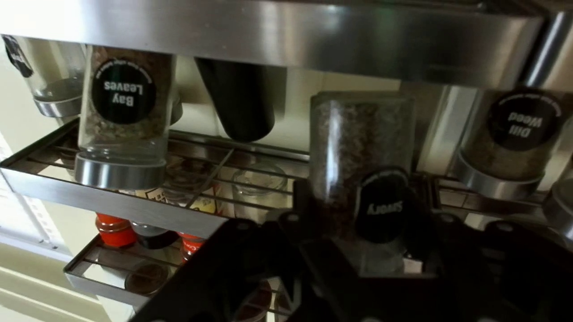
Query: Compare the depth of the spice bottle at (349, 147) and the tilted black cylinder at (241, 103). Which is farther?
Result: the tilted black cylinder
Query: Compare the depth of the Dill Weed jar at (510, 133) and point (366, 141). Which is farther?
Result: the Dill Weed jar at (510, 133)
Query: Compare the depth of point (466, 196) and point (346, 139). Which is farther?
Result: point (466, 196)
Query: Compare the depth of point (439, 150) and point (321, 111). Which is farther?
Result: point (439, 150)
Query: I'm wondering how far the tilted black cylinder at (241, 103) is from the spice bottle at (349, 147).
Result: about 9.6 cm
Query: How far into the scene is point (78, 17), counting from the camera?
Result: about 14.7 cm
